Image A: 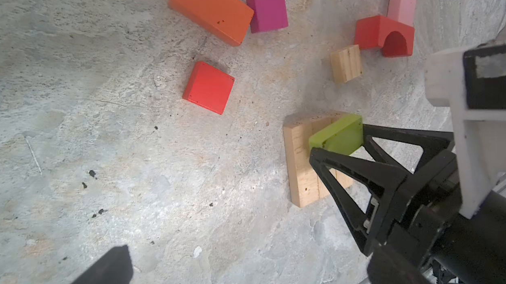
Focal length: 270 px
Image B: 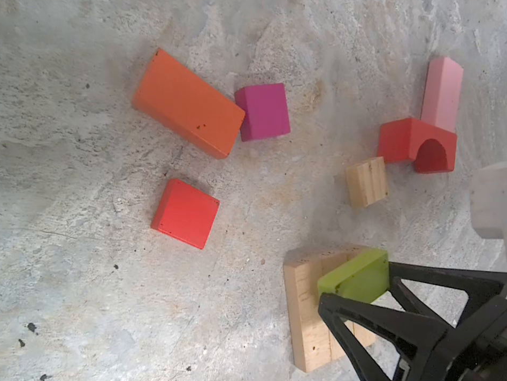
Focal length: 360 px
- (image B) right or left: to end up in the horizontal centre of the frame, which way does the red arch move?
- left
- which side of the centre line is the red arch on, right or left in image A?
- right
